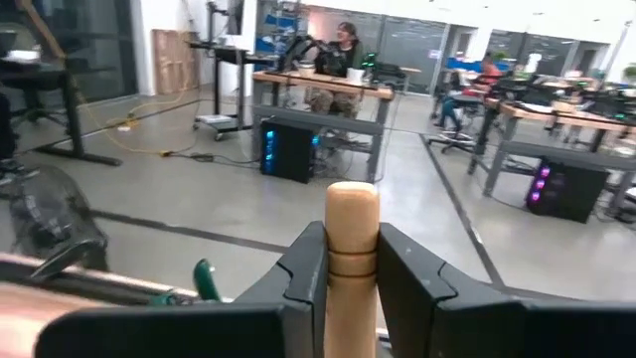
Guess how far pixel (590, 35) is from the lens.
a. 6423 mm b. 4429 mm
b
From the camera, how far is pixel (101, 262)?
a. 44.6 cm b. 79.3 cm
a
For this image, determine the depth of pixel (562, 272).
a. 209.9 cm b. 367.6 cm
a
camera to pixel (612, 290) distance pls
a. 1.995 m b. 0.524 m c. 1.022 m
a
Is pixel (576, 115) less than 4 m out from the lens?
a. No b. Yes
b
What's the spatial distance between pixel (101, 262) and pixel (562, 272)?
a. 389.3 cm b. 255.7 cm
b
